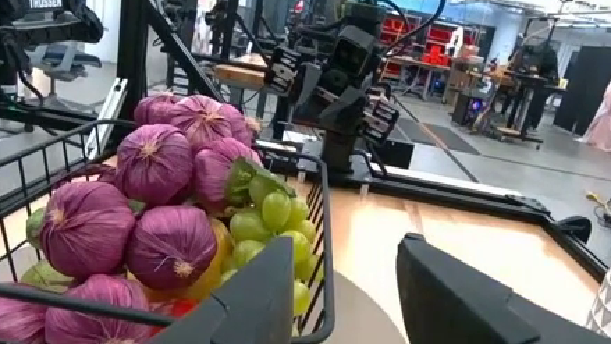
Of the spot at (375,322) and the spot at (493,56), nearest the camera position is the spot at (375,322).
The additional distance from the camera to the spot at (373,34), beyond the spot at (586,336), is 21.8 inches.
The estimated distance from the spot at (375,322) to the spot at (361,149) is 17.4 inches.
